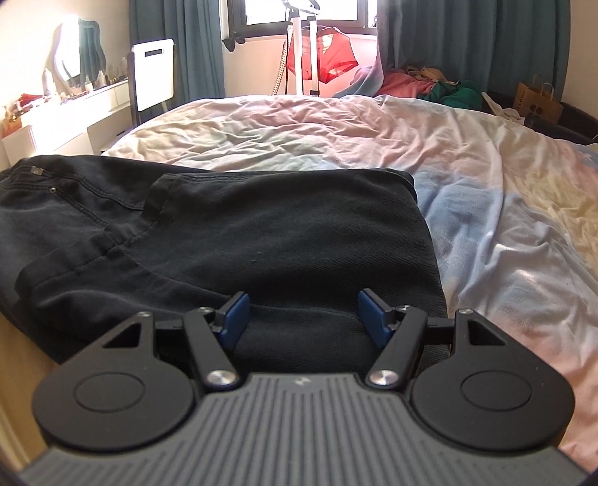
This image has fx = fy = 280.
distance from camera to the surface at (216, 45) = 1.47 meters
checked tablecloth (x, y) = can't see any checked tablecloth
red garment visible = yes
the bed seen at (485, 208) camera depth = 0.30 meters
